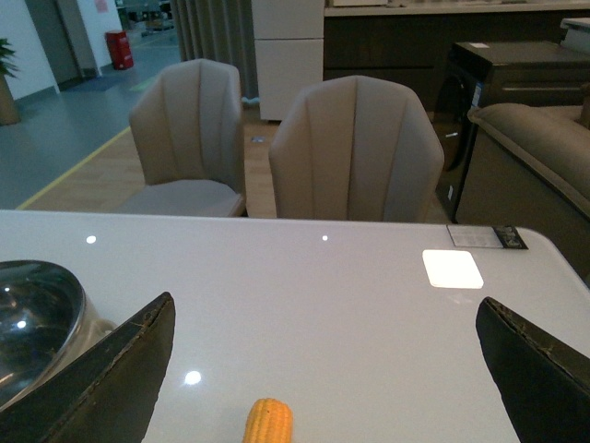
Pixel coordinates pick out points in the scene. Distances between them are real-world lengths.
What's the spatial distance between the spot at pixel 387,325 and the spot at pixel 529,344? 498 millimeters
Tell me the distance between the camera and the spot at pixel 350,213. 1157 millimeters
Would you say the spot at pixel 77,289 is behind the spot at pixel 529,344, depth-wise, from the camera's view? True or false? true
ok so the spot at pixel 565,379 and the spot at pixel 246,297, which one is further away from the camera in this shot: the spot at pixel 246,297
